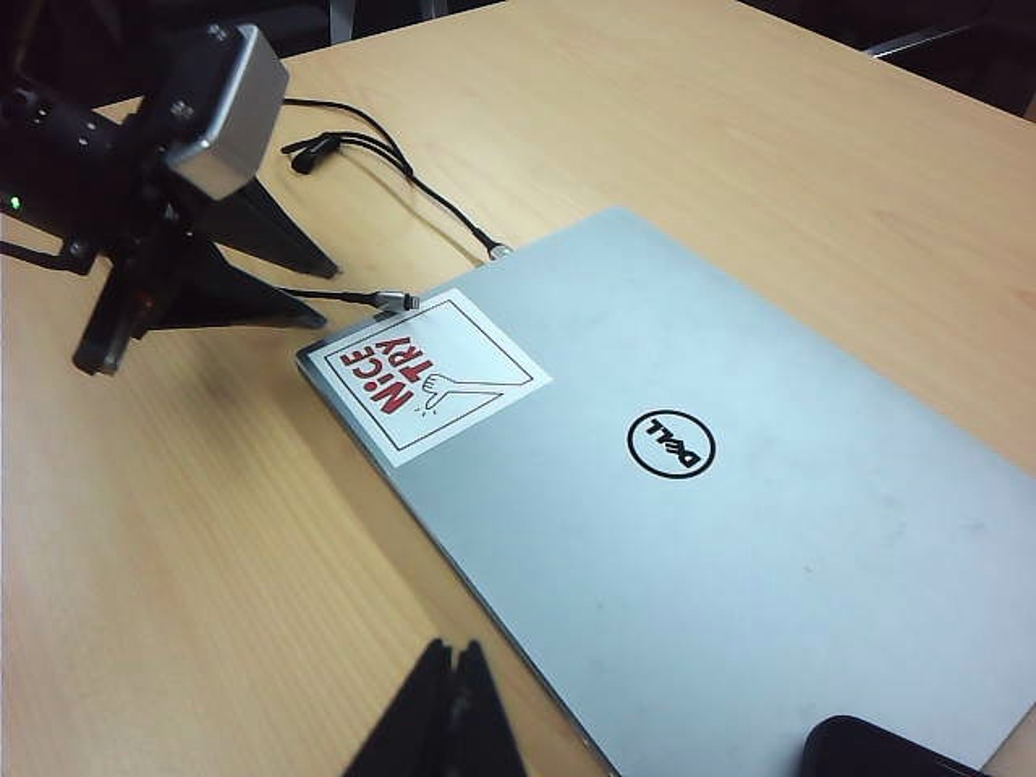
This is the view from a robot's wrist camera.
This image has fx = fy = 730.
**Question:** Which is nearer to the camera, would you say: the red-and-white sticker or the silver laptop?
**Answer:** silver laptop

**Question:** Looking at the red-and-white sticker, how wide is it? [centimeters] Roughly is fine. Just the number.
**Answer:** 9

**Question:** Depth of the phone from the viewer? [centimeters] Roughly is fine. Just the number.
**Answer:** 24

